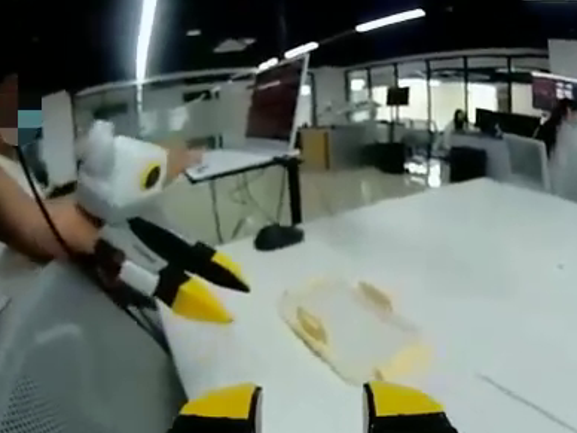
<question>How far from the camera would you say the container at (x=348, y=323) is? Use a full sentence.</question>
<answer>Seen from the camera, the container at (x=348, y=323) lies at a depth of 0.363 metres.</answer>
<question>What's the as-the-crow-flies distance from point (x=518, y=72) to point (x=553, y=189)? Use a full sentence.</question>
<answer>In the real scene, point (x=518, y=72) and point (x=553, y=189) are separated by 3.869 metres, point to point.</answer>
<question>Between point (x=295, y=67) and point (x=503, y=219), how far is it? Use a full sentence.</question>
<answer>Going straight from point (x=503, y=219) to point (x=295, y=67) covers 0.645 metres.</answer>
<question>camera to point (x=167, y=368) distance pls
Use a full sentence.</question>
<answer>From the look of it, point (x=167, y=368) is 0.317 metres from the camera.</answer>
<question>Compute the depth of point (x=550, y=301) in camera coordinates. Use a full sentence.</question>
<answer>From the lens, point (x=550, y=301) is about 0.326 metres away.</answer>
<question>Please tell me the depth of point (x=553, y=189) as seen from the camera. Use a full sentence.</question>
<answer>Point (x=553, y=189) lies at roughly 1.528 metres from the camera.</answer>
<question>Depth check: which is nearer the camera, point (x=295, y=67) or point (x=211, y=335)? Use a full sentence.</question>
<answer>In the depth comparison of point (x=295, y=67) and point (x=211, y=335), the closer one is point (x=211, y=335).</answer>
